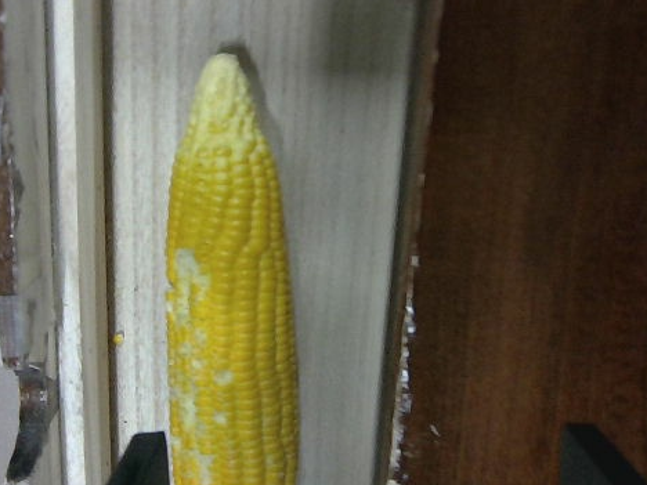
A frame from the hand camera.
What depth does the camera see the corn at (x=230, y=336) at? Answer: I'd estimate 233 mm.
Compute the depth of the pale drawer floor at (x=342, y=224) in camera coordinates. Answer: 277 mm or so.
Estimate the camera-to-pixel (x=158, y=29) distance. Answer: The camera is 252 mm from pixel (x=158, y=29).
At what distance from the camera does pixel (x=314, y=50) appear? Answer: 259 mm.
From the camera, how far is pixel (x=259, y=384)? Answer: 242 mm or so.
